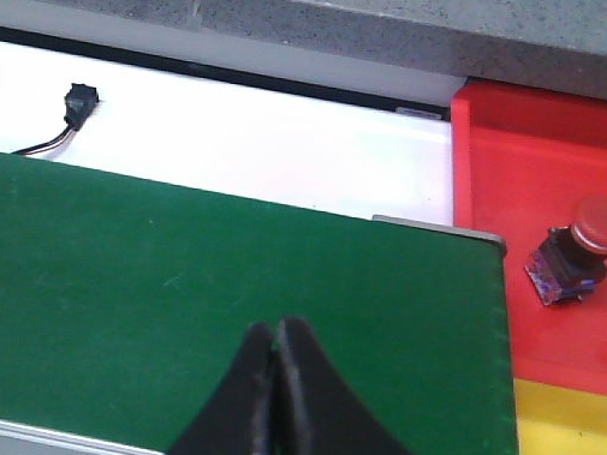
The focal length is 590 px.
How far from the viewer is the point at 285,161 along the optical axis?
460 millimetres

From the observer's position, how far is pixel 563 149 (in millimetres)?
494

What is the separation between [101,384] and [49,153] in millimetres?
227

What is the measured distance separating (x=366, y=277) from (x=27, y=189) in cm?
20.1

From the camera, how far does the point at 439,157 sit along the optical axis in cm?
47.9

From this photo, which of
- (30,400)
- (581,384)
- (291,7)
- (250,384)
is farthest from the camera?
(291,7)

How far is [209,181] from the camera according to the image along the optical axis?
0.439 metres

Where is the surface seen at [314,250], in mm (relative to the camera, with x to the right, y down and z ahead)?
(6, 13, 333)

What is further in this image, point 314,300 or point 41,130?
point 41,130

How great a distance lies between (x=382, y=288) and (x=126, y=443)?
0.149 meters

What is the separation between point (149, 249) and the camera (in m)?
0.322

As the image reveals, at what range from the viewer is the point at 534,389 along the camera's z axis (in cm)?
34.3

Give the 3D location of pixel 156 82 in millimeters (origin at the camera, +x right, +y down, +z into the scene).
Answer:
(-125, -124, 494)

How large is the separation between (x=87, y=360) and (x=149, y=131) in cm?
22.8

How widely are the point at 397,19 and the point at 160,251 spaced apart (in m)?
0.245

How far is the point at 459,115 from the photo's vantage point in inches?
18.36

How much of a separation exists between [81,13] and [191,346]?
332mm

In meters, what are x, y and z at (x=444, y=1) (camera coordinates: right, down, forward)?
(0.106, -0.171, 0.446)

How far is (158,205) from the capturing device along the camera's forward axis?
339 mm

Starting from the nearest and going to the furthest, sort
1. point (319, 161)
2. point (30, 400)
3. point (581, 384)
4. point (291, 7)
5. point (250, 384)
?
point (250, 384)
point (30, 400)
point (581, 384)
point (291, 7)
point (319, 161)

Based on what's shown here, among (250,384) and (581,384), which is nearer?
(250,384)

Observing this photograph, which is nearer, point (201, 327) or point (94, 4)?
point (201, 327)

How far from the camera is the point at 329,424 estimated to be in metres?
0.078
